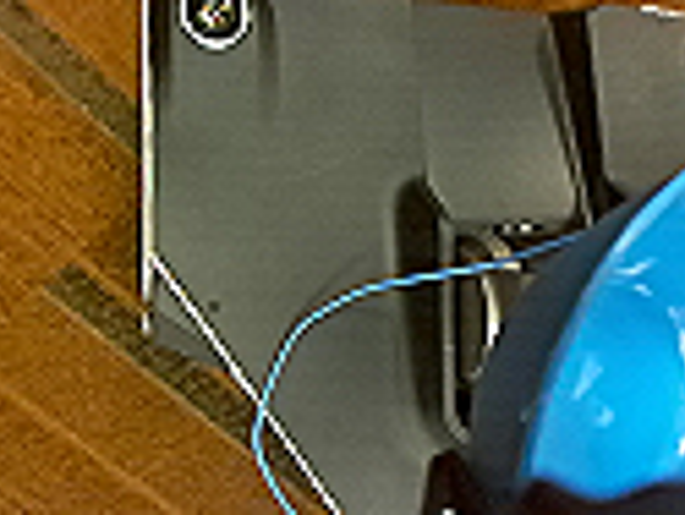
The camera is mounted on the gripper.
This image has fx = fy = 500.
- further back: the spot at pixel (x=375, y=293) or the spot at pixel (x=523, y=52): the spot at pixel (x=523, y=52)
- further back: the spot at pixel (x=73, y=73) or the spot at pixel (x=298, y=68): the spot at pixel (x=73, y=73)
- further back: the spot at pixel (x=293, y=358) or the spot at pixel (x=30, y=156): the spot at pixel (x=30, y=156)
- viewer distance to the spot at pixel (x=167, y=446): 68.5 cm
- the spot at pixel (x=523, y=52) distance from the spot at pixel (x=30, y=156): 59.6 cm
